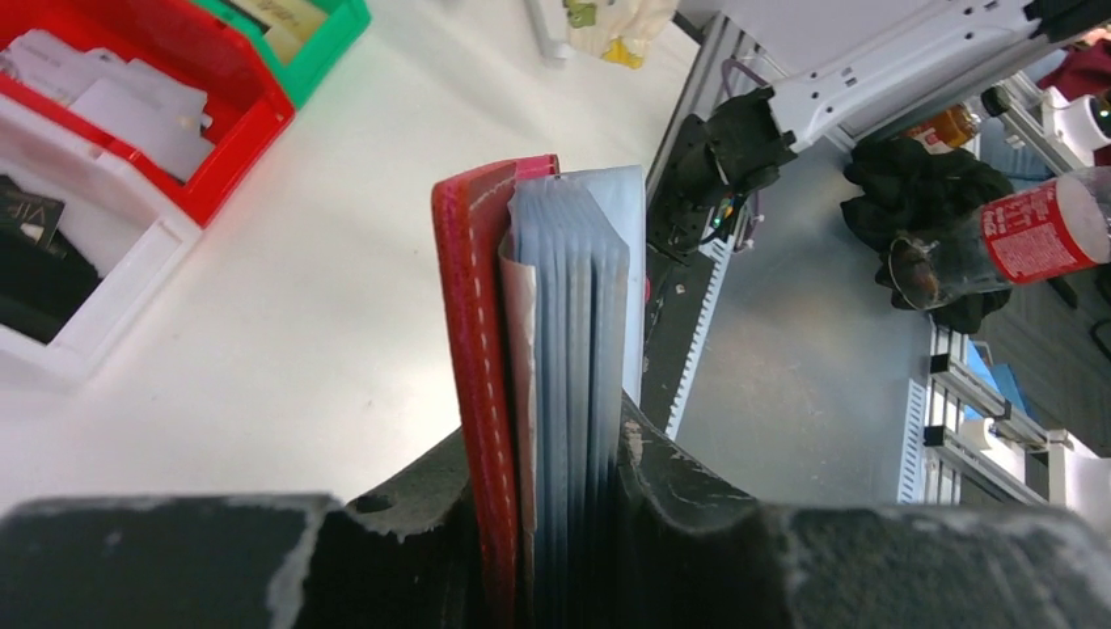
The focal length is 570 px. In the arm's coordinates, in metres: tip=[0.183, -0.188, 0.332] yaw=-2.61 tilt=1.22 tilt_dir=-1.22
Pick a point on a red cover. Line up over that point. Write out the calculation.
Red cover: at (472, 197)
Where the gripper would land: (372, 456)
Offset right in the image ~ -0.046 m, after correcting for the viewing angle (in raw pixels, the point is right of the landing spot)
Offset up in the image ~ 0.009 m
Image right, in the arm's axes = (cos(yaw), sin(yaw)) = (cos(-2.61), sin(-2.61)) = (-0.862, -0.507)
Image up, in the arm's axes = (-sin(yaw), cos(yaw)) = (0.507, -0.862)
Move = offset right * image right + offset up * image up = -0.046 * (-0.862, -0.507) + 0.009 * (0.507, -0.862) = (0.044, 0.016) m
New position = tip + move = (0.183, -0.188) + (0.044, 0.016) = (0.227, -0.172) m
Length of the move = sqrt(0.044**2 + 0.016**2) = 0.047 m
Lined up to begin with (within 0.02 m)? 0.047 >= 0.02, so no
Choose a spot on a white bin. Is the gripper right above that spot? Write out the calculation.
White bin: at (129, 229)
Where the gripper would land: (372, 456)
Offset right in the image ~ -0.177 m
Offset up in the image ~ 0.147 m
Image right, in the arm's axes = (cos(yaw), sin(yaw)) = (cos(-2.61), sin(-2.61)) = (-0.862, -0.507)
Image up, in the arm's axes = (-sin(yaw), cos(yaw)) = (0.507, -0.862)
Move = offset right * image right + offset up * image up = -0.177 * (-0.862, -0.507) + 0.147 * (0.507, -0.862) = (0.227, -0.037) m
New position = tip + move = (0.183, -0.188) + (0.227, -0.037) = (0.410, -0.225) m
Length of the move = sqrt(0.227**2 + (-0.037)**2) = 0.230 m
Lined up (within 0.02 m)? 0.230 >= 0.02, so no
